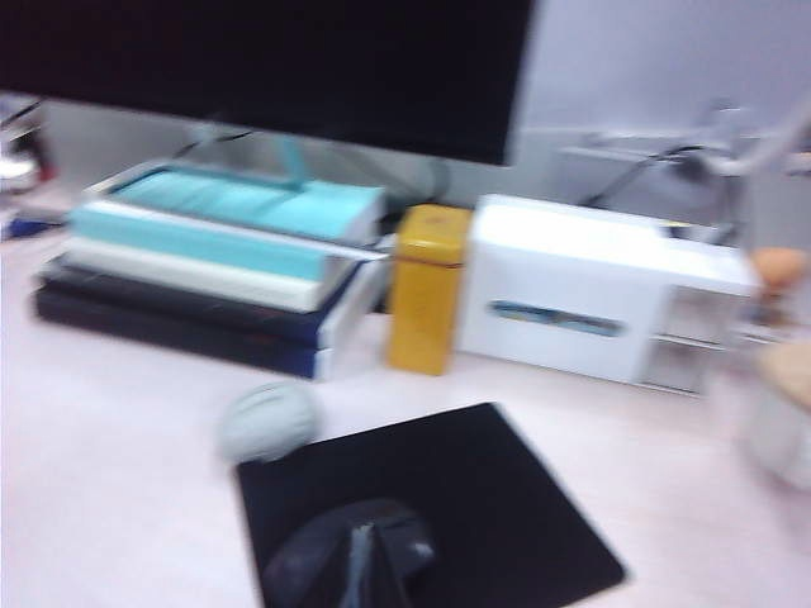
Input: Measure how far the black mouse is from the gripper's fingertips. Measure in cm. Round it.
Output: 1 cm
